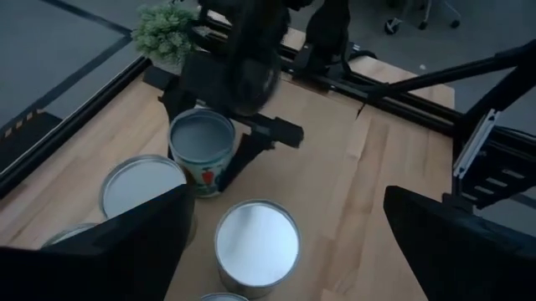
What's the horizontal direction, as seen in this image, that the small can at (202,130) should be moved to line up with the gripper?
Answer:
Right
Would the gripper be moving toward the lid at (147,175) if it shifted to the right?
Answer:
No
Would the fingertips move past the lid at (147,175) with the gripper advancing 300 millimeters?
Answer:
Yes
